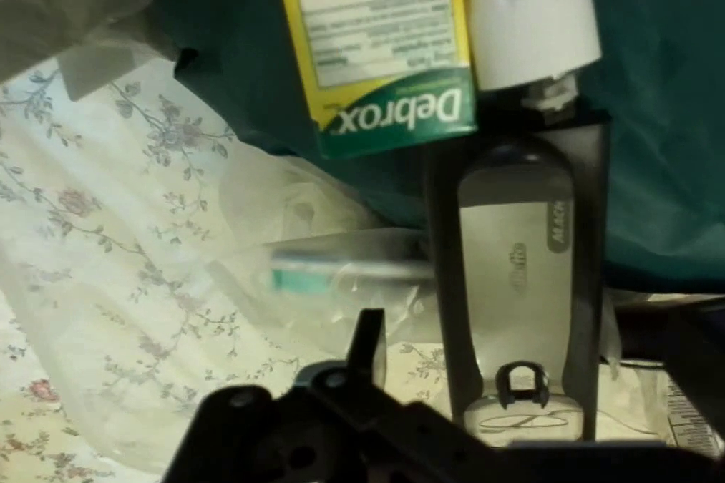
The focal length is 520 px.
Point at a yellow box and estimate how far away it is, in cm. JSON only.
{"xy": [391, 79], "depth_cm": 13.6}
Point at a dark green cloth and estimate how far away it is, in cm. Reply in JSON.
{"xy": [721, 158], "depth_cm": 15.9}
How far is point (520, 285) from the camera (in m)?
0.175
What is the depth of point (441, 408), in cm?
59.9
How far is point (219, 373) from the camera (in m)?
0.569
